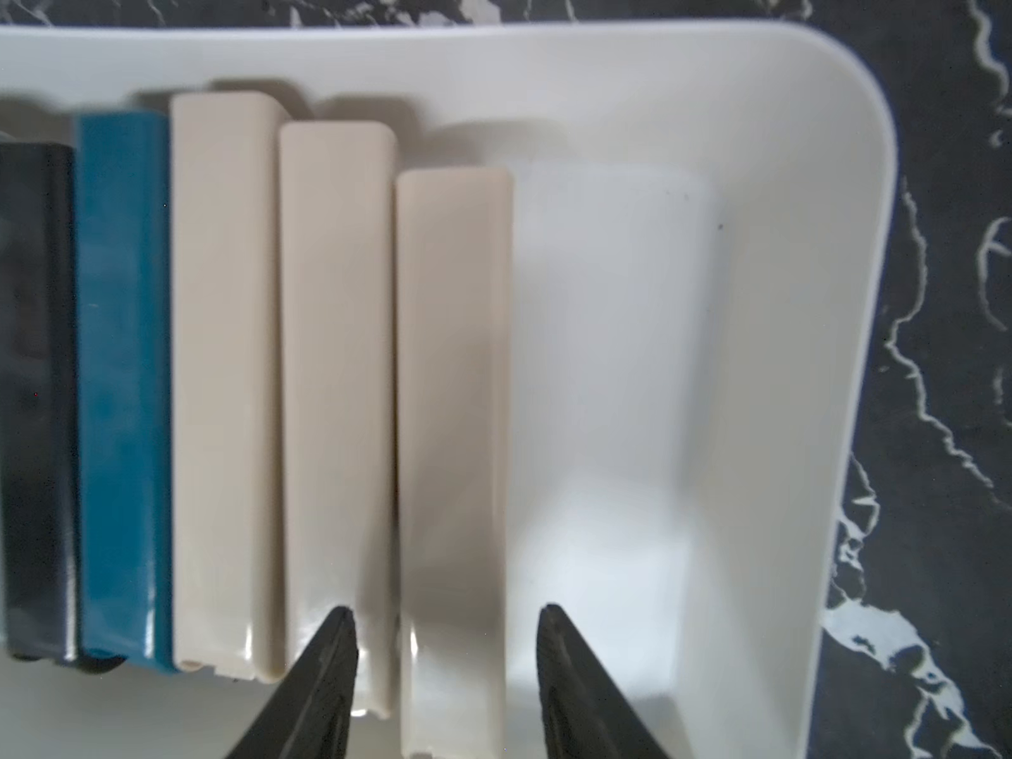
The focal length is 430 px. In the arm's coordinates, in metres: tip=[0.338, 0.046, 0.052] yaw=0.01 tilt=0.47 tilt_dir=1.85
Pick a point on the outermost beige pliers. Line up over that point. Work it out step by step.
Outermost beige pliers: at (454, 394)
Going straight down, the gripper lands at: (455, 617)
Gap right in the picture: about -0.001 m
Gap up in the picture: about 0.048 m
Picture right, in the arm's axes = (cos(yaw), sin(yaw)) = (cos(0.01), sin(0.01)) = (1.000, 0.010)
Picture up, in the arm's axes = (-sin(yaw), cos(yaw)) = (-0.010, 1.000)
Move = gap right * picture right + gap up * picture up = -0.001 * (1.000, 0.010) + 0.048 * (-0.010, 1.000) = (-0.001, 0.048) m
Target = tip + move = (0.338, 0.046) + (-0.001, 0.048) = (0.337, 0.094) m
Length of the move = sqrt((-0.001)^2 + 0.048^2) = 0.048 m
Lined up before the move (within 0.02 m)? 0.048 >= 0.02, so no
